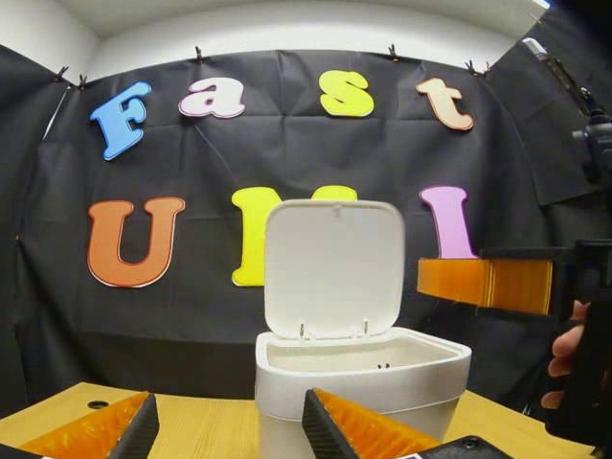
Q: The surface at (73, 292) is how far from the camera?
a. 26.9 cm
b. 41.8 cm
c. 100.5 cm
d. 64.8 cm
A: d.
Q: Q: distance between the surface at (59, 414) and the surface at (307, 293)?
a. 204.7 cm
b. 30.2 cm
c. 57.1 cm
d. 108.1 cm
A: c.
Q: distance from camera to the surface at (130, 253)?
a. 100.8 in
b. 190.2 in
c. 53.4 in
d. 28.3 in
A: d.
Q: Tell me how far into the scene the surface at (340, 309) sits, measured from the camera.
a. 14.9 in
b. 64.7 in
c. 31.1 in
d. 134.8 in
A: a.
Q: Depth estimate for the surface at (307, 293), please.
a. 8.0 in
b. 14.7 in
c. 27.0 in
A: b.
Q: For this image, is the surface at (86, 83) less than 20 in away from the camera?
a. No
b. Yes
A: a.
